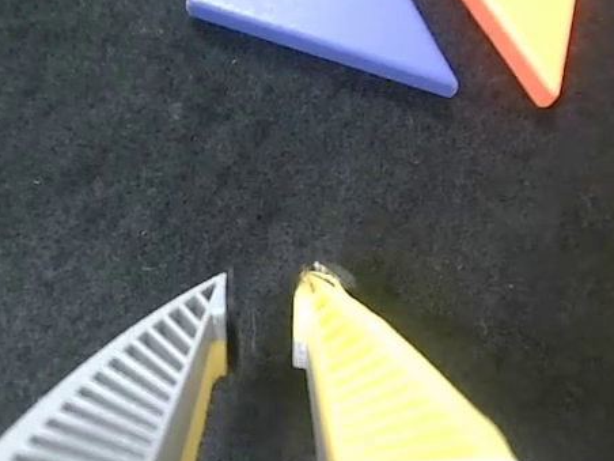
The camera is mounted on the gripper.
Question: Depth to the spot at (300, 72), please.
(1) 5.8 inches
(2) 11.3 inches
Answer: 1

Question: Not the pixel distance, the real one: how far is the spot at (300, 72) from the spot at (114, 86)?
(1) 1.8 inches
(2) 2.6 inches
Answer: 1

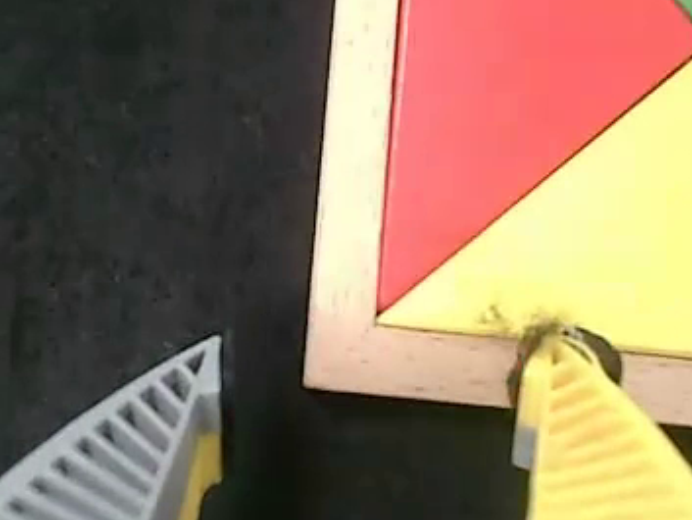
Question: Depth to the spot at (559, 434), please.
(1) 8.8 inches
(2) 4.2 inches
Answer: 2

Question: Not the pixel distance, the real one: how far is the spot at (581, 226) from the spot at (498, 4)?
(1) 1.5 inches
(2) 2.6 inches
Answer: 1

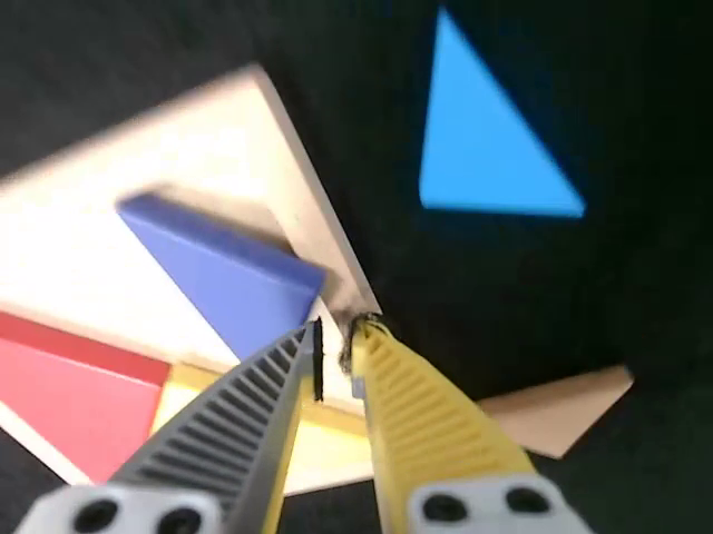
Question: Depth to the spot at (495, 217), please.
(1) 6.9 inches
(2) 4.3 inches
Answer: 2

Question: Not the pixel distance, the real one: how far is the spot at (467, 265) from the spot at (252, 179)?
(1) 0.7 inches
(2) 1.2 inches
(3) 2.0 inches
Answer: 3

